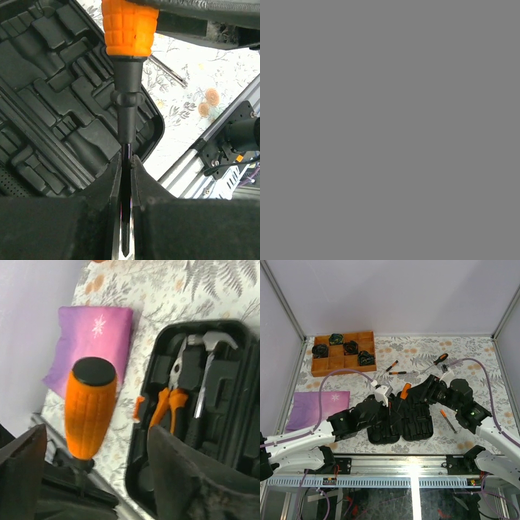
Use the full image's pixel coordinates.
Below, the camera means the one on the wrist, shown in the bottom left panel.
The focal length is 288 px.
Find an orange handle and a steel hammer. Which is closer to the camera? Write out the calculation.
Orange handle: pixel (89, 406), depth ≈ 14.2 cm
Steel hammer: pixel (211, 351), depth ≈ 34.0 cm
Comparison: 14.2 < 34.0
Closer to the camera: orange handle
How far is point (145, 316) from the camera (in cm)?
48.7
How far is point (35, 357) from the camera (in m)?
0.79
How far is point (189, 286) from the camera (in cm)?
41.5
